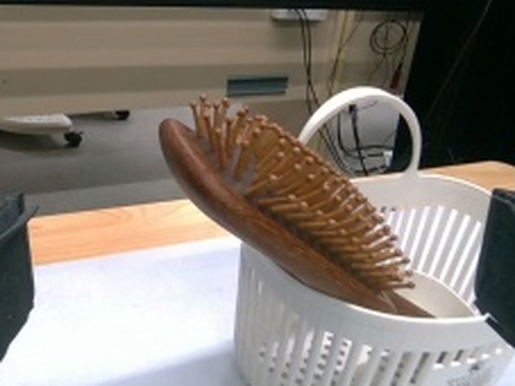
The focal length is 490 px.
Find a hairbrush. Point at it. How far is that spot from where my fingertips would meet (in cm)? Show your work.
Where the fingertips would meet: at (242, 214), depth: about 11.4 cm
Hairbrush: at (255, 178), depth: about 17.8 cm
Ahead = object depth - fingertip depth = 17.8 - 11.4 = 6.4 cm
Right of the fingertips: about 1.0 cm
Down from the fingertips: about -0.9 cm
Straight-line distance = sqrt(ahead^2 + right^2 + down^2) = sqrt(6.4^2 + 1.0^2 + (-0.9)^2) = 6.5 cm
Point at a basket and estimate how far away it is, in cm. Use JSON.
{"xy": [370, 380], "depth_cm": 21.5}
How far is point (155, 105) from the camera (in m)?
1.472
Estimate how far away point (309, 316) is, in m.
0.210
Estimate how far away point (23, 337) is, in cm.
29.7
